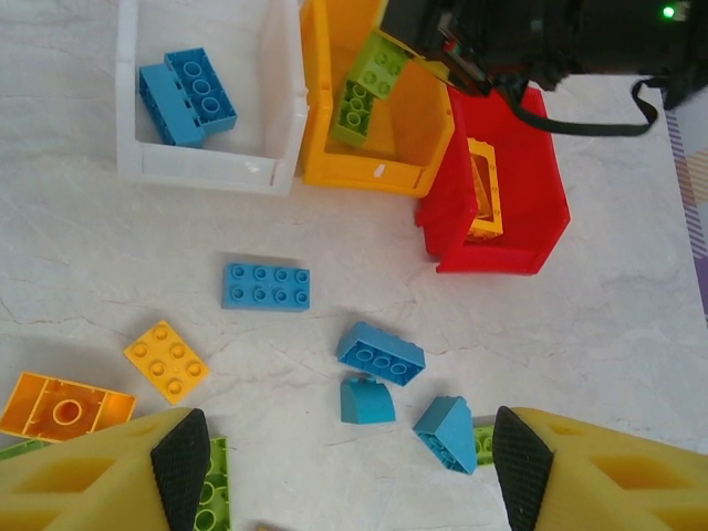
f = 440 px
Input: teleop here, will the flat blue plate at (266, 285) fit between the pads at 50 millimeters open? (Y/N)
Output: Y
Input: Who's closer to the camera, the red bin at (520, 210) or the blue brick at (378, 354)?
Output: the blue brick
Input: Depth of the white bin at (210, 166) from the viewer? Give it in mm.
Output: around 307 millimeters
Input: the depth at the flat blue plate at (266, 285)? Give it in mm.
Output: around 323 millimeters
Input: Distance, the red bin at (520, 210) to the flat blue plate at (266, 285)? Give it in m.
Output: around 0.270 meters
